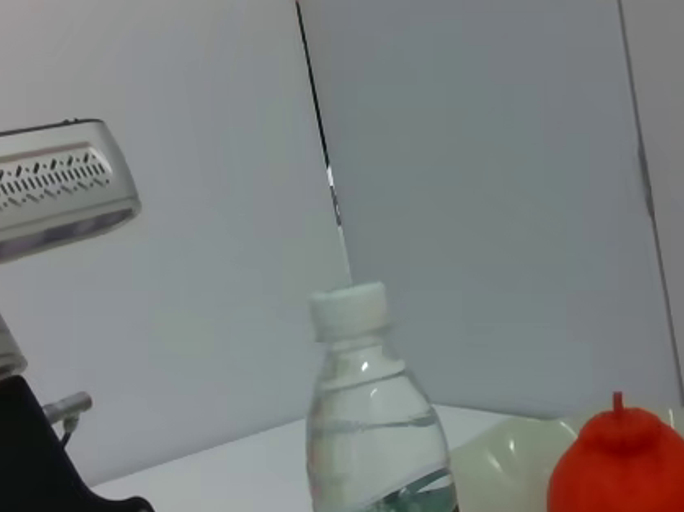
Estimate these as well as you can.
Compute the norm of the vector from point (196,126) to the bottle at (382,493). A rough figure will do. approximately 63cm
What's the range from the camera to point (456,261)? A rough figure will do. approximately 88cm
Please tell me whether the bottle at (382,493) or point (281,95) is farther from the camera. point (281,95)
What's the distance to point (196,126) from the camera position? A rough figure will do. approximately 95cm
What's the depth of point (299,92) in this frame? A rough figure will do. approximately 101cm
